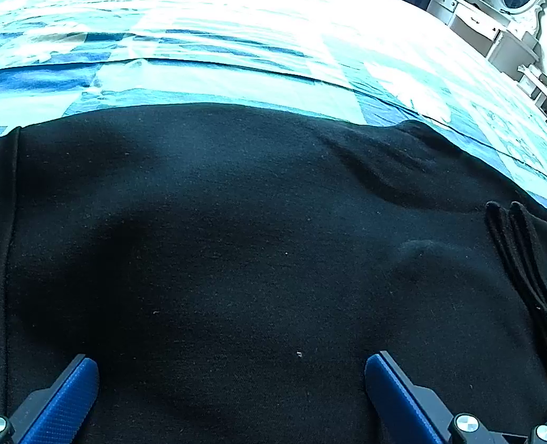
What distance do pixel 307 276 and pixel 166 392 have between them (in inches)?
2.61

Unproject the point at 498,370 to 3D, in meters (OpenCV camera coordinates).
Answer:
(0.119, 0.070, 0.126)

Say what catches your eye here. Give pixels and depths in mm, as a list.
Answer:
- blue patterned bed [179,46]: 274 mm

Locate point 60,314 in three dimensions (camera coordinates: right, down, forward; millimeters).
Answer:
(-73, 30, 92)

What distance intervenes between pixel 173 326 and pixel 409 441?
0.08 m

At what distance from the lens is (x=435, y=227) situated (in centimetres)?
17.9

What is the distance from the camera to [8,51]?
23.4 cm

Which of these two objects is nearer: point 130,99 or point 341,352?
point 341,352

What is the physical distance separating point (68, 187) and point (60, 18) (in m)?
0.38

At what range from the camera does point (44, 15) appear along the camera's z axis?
1.016 ft

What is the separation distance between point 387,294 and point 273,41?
1.012 feet

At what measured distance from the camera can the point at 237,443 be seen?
0.08 metres

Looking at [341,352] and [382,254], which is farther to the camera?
[382,254]

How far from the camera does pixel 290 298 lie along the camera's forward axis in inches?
4.56

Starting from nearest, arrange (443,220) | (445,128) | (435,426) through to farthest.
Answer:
(435,426) < (443,220) < (445,128)

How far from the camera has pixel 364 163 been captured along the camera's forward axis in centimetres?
18.0

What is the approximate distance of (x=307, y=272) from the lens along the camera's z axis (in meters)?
0.12

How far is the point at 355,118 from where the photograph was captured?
256mm
